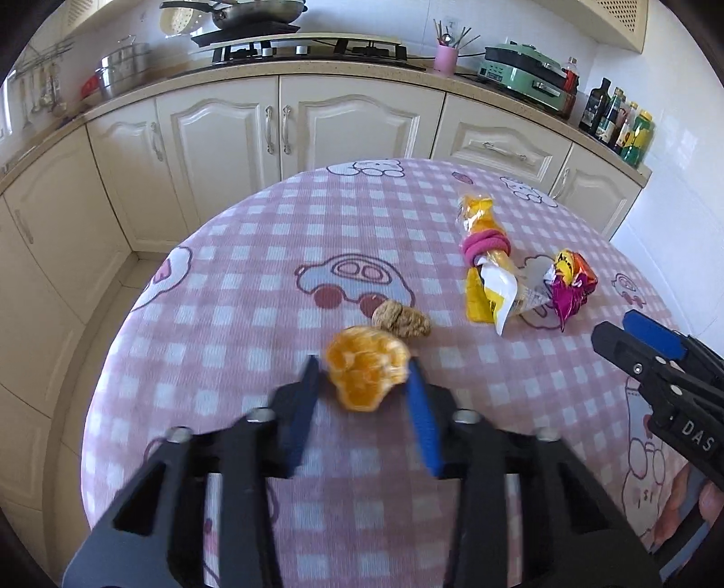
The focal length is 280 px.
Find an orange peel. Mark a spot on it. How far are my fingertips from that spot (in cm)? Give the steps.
Where the fingertips would meet: pixel (361, 367), depth ≈ 13.1 cm
Orange peel: pixel (366, 373), depth ≈ 12.0 cm
Ahead = object depth − fingertip depth = 12.0 − 13.1 = -1.1 cm
Right of the fingertips ≈ 0.2 cm
Down from the fingertips ≈ 0.0 cm
Straight-line distance = √(ahead² + right² + down²) = √((-1.1)² + 0.2² + 0.0²) = 1.1 cm
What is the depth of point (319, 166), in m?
0.700
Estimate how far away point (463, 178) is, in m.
0.268
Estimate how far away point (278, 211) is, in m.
0.199
